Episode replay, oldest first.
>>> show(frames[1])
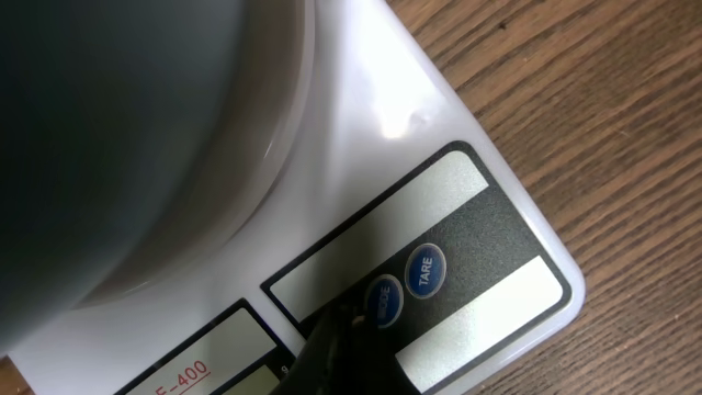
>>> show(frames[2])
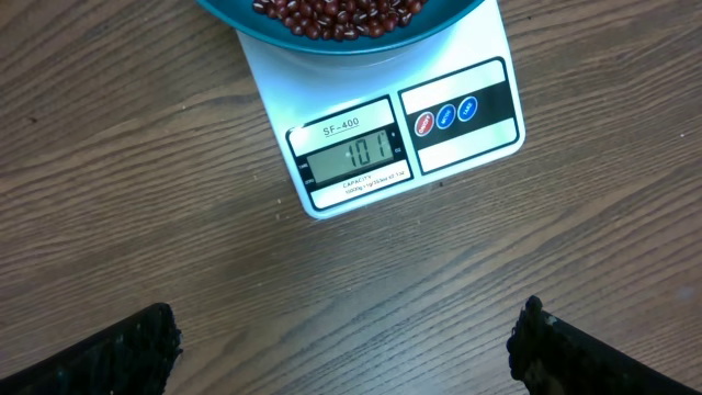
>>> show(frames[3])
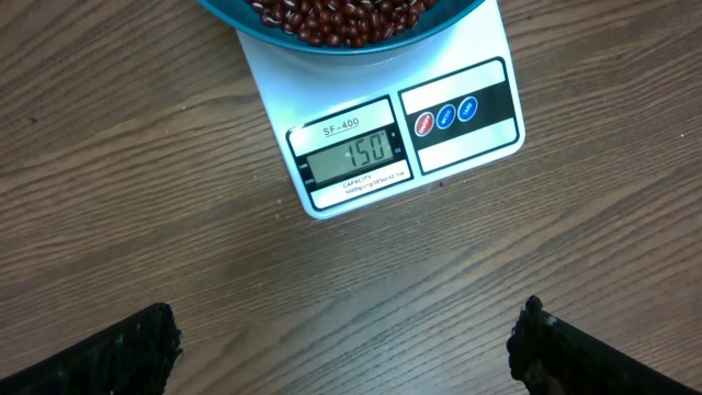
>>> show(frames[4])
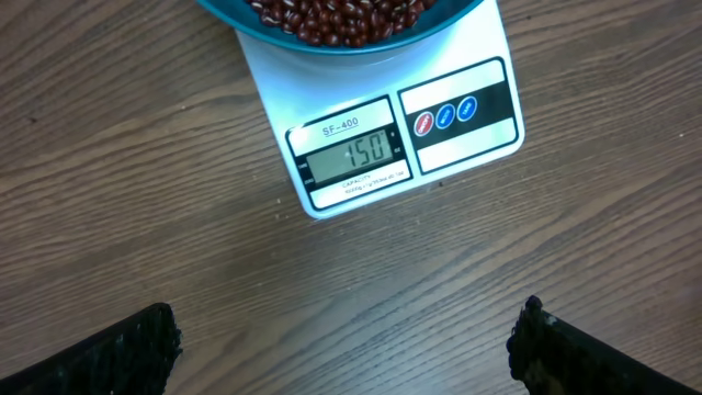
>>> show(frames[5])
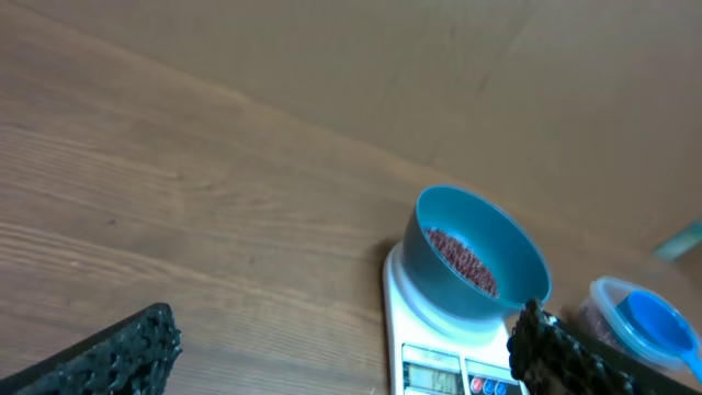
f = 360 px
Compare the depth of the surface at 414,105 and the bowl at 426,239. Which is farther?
surface at 414,105
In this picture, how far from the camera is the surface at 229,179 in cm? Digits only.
44.0
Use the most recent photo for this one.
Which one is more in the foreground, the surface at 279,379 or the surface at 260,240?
surface at 279,379
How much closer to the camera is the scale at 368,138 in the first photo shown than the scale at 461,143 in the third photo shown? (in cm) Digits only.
13.6
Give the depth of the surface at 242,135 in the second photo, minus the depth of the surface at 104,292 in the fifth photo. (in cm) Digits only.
-4.3
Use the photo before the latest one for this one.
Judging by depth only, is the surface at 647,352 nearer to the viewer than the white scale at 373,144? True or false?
False
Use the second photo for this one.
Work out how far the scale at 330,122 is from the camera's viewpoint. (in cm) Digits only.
22.0
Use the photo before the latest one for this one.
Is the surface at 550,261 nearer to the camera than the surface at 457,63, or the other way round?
surface at 457,63
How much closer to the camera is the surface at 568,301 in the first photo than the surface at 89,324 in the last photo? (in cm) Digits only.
16.4
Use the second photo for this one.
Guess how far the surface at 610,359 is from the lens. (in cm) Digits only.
6.6
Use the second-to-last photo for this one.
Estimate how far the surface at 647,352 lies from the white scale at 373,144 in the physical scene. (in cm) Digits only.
27.2
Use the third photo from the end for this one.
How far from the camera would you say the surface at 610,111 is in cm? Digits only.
24.6
